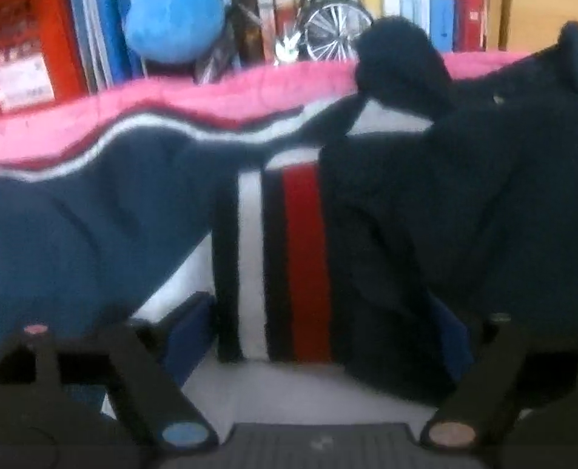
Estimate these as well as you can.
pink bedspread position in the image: (19, 140)
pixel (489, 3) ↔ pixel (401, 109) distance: 7.3 inches
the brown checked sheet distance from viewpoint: Not found
